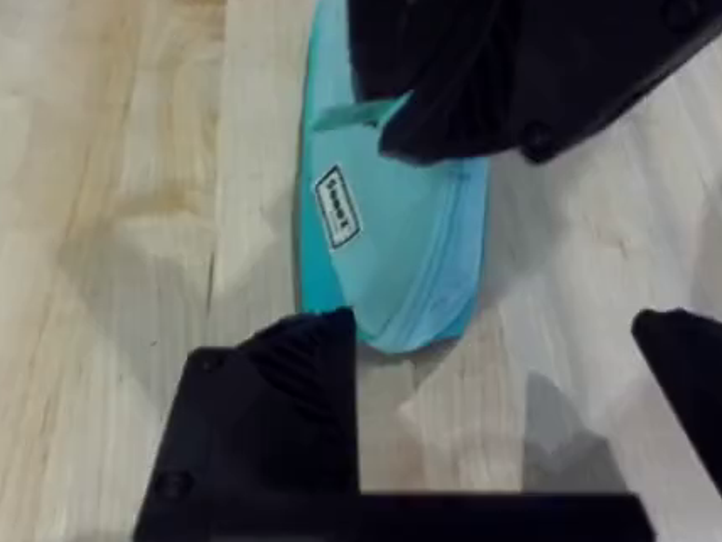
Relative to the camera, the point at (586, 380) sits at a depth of 28.4 cm.
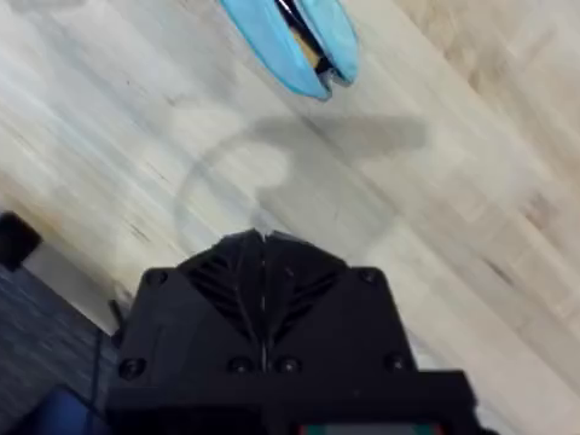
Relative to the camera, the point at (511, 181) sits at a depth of 46.8 cm.
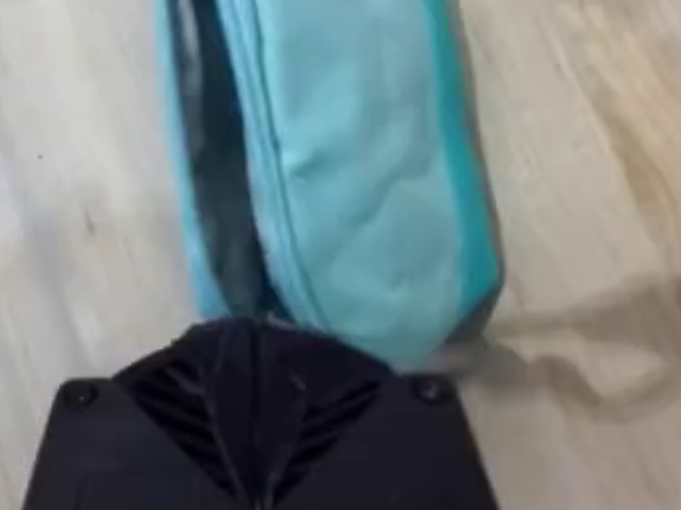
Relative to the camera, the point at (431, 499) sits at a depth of 13.4 cm.
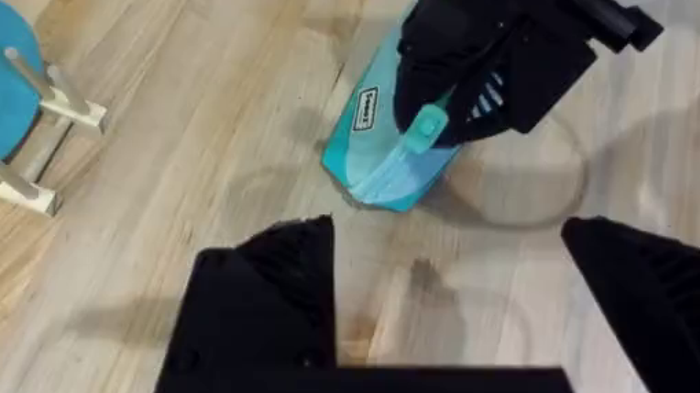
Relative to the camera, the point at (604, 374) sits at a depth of 38.1 cm.
